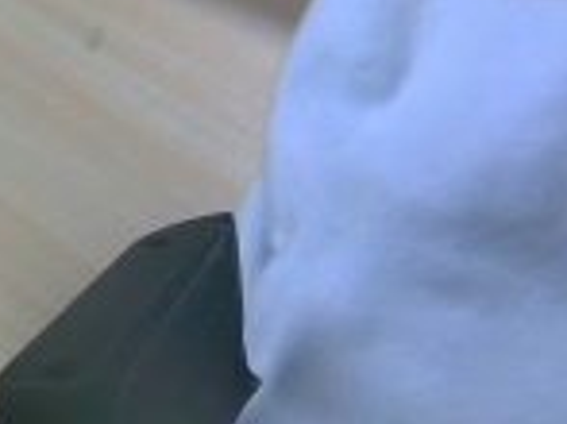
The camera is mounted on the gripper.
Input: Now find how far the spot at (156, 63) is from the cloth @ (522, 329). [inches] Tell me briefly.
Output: It comes to 4 in.
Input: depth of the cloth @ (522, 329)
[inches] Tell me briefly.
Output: Its depth is about 5 in.
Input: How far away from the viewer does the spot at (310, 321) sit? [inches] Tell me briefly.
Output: It's roughly 6 in from the lens.
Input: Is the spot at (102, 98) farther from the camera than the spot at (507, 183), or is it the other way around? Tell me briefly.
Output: The spot at (102, 98) is further.
